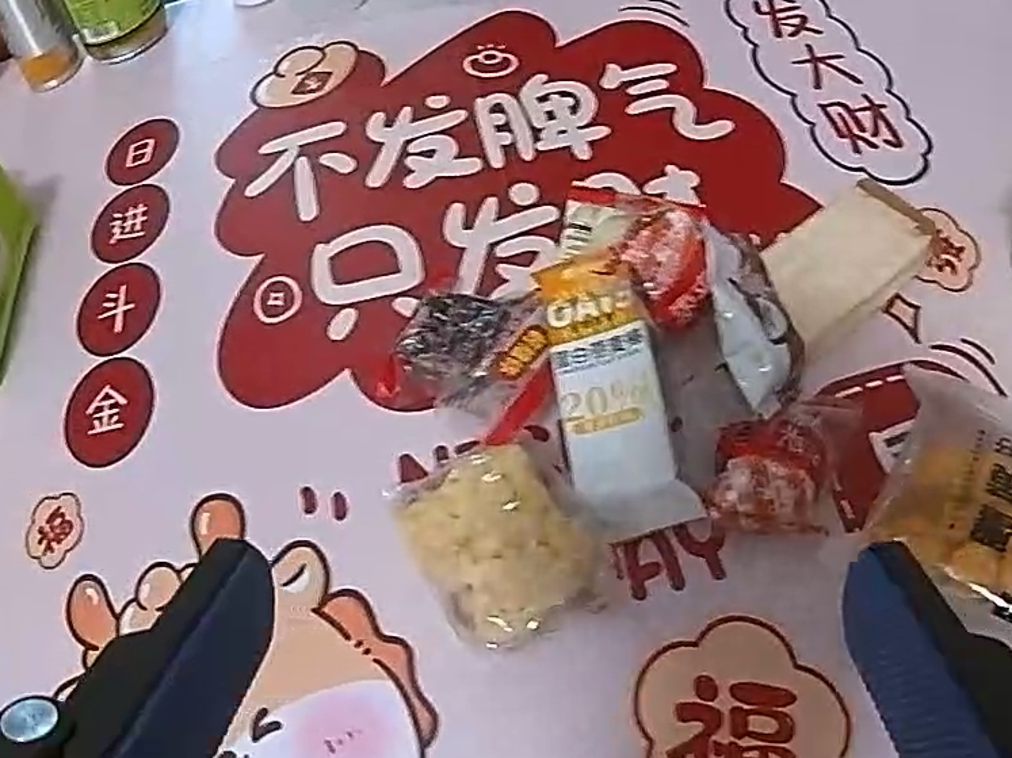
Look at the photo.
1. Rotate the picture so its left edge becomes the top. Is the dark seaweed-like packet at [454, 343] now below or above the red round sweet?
above
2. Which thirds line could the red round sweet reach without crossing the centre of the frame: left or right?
right
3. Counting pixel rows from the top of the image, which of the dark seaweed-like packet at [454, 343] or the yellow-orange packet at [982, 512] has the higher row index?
the yellow-orange packet
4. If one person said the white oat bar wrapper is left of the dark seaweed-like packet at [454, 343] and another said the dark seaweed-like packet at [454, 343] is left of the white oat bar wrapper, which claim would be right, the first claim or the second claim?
the second claim
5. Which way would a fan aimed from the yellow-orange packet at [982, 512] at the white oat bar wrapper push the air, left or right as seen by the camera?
left
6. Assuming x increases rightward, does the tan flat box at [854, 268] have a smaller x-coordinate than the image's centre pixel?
no
